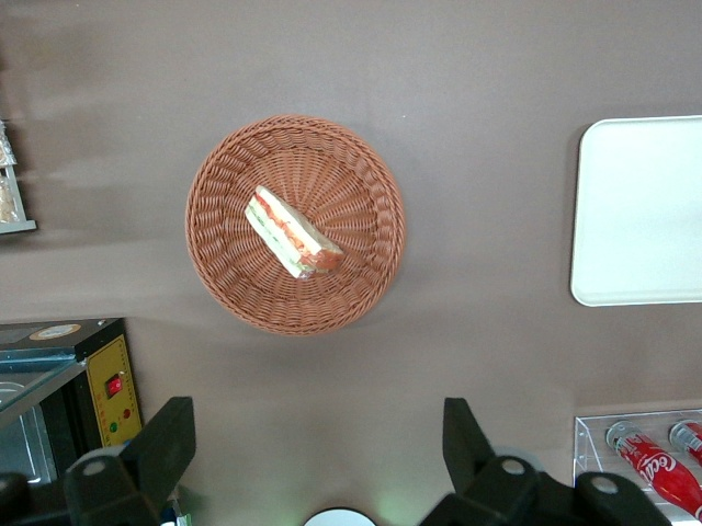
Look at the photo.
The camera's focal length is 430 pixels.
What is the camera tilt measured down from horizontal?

78°

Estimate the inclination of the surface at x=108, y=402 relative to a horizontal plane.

90°

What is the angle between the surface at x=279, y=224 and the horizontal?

39°

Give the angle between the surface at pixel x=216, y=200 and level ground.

54°

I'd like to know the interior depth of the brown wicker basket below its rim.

0.042 meters

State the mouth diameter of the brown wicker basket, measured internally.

0.276 meters

